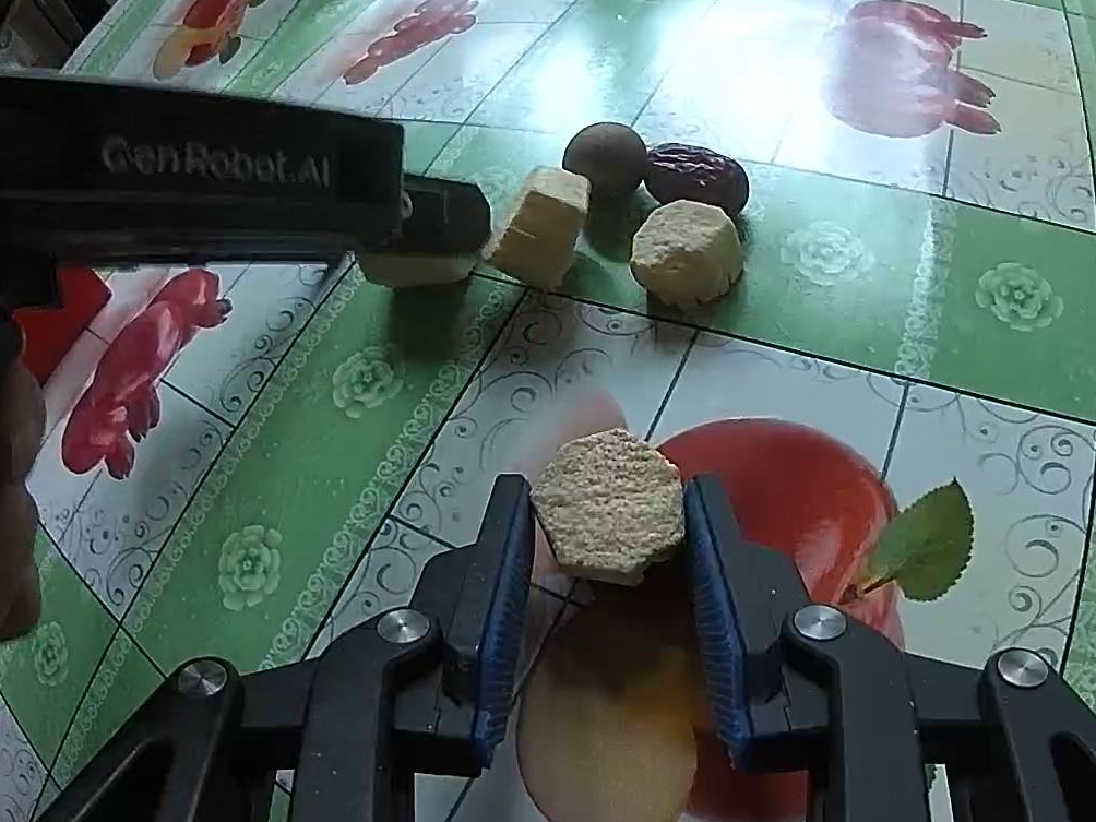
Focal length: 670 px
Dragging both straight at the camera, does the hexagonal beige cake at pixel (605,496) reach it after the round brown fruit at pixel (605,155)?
No.

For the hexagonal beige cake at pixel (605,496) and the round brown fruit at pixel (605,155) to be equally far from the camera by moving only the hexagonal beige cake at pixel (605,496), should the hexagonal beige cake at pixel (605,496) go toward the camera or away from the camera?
Away from the camera.

